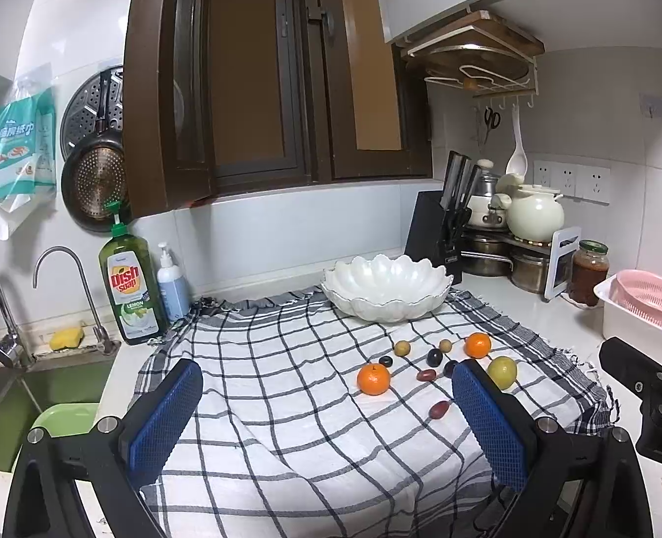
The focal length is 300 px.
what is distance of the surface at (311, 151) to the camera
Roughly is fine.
0.78 m.
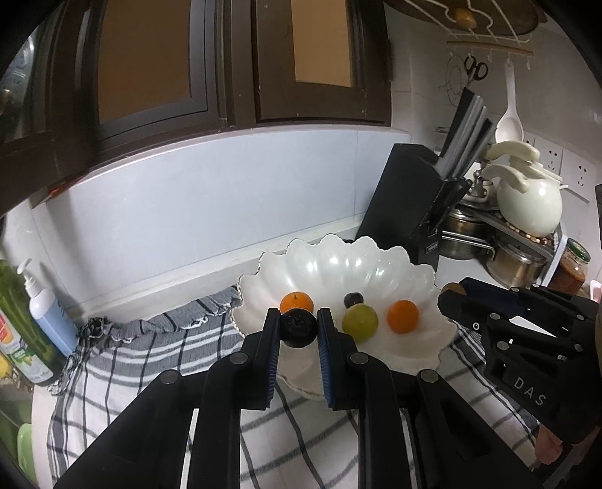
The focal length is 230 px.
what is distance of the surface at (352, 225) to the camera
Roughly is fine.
0.48 m.
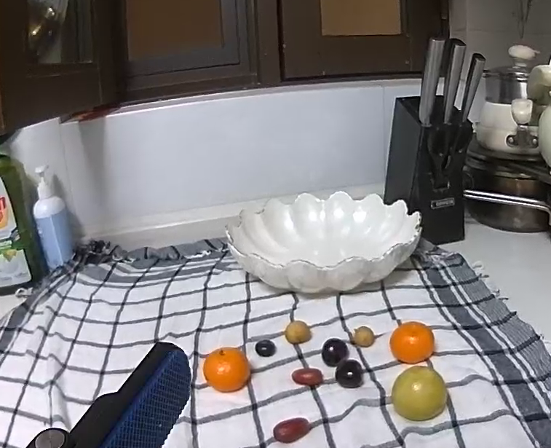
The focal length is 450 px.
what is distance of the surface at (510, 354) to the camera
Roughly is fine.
0.40 m.
